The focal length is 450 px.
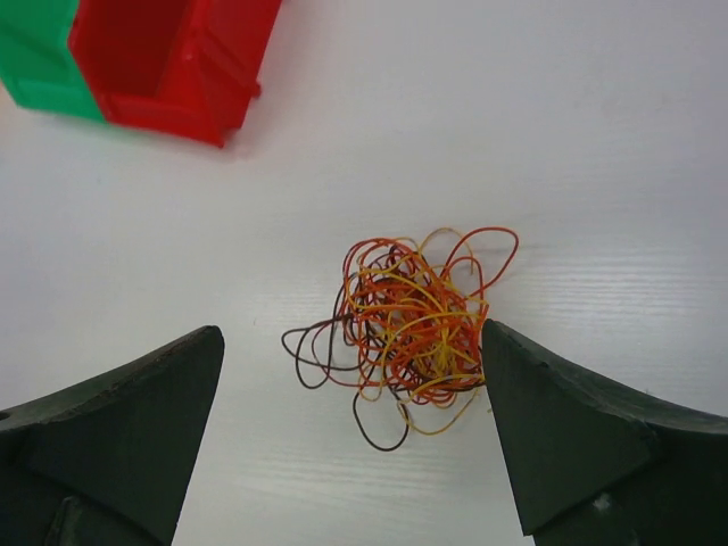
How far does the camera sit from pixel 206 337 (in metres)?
0.13

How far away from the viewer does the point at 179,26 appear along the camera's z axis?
1.252 ft

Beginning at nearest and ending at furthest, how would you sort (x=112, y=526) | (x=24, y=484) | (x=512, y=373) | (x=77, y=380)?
(x=24, y=484) < (x=112, y=526) < (x=512, y=373) < (x=77, y=380)

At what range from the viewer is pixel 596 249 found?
0.855ft

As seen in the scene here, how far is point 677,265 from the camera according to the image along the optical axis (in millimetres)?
245

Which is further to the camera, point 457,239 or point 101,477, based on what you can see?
point 457,239

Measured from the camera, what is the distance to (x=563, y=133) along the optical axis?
27.5 cm

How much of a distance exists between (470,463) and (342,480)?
85 mm

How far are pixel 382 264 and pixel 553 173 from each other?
0.393ft

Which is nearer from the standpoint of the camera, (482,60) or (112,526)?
(112,526)

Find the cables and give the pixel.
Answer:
(410, 334)

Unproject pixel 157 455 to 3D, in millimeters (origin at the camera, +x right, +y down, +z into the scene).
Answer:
(-48, 41, 103)

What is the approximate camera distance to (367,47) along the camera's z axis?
1.083ft

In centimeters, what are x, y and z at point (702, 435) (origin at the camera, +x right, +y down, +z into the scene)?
(4.2, 2.0, 5.5)

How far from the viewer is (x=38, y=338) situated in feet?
1.35

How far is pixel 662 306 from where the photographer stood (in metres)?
0.24

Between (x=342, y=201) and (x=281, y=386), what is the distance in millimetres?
139

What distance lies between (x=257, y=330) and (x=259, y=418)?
63 mm
